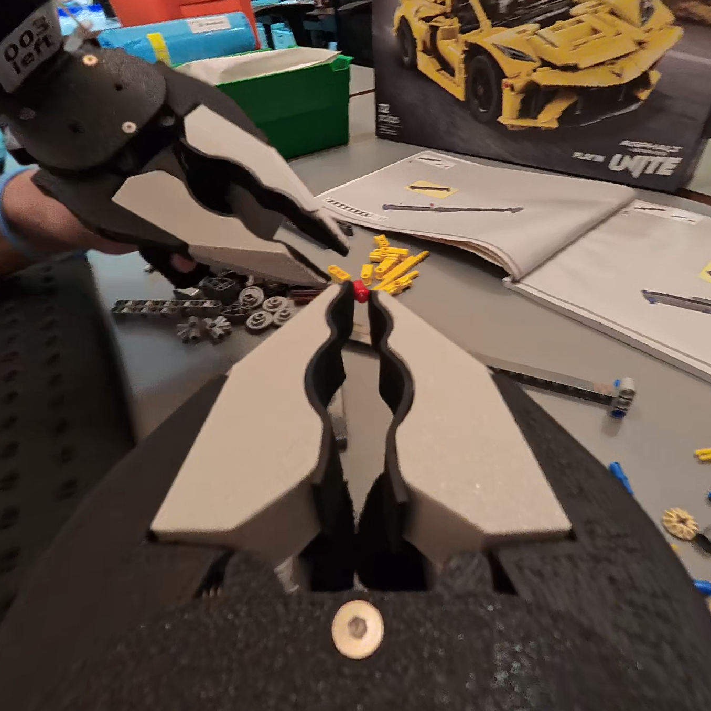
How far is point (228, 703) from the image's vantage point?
1.80 inches

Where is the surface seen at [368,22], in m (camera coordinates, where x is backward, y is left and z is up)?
(-1.153, -0.040, 0.941)

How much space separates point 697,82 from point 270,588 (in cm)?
48.4

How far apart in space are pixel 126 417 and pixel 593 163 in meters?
0.478

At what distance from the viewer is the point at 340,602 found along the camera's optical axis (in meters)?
0.053

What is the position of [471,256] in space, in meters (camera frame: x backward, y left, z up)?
(-0.348, -0.098, 0.084)

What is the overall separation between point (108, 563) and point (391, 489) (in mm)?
43

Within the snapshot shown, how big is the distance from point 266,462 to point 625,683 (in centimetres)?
5.6

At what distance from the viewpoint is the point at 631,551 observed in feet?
0.202

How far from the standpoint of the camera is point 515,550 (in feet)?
0.204

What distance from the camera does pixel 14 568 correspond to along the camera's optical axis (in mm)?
175

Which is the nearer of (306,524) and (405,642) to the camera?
(405,642)

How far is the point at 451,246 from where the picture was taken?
363 mm

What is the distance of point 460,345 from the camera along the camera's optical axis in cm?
27.3

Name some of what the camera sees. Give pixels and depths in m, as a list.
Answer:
- green bin (287,101): 0.512 m

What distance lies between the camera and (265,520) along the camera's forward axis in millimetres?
67
